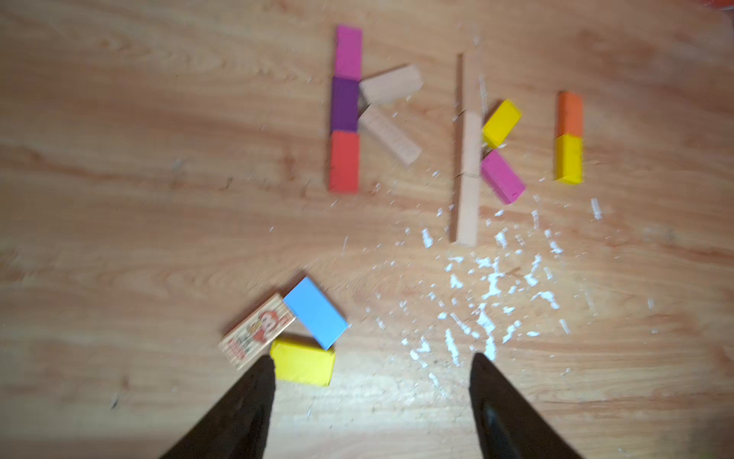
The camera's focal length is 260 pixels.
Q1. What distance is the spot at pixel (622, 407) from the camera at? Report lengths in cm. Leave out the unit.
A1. 31.9

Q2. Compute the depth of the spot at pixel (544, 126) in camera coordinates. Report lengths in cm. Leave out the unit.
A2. 35.7

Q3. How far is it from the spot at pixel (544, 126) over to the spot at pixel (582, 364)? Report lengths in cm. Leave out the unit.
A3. 29.1

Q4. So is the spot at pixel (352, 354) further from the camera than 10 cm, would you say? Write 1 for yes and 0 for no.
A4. 1

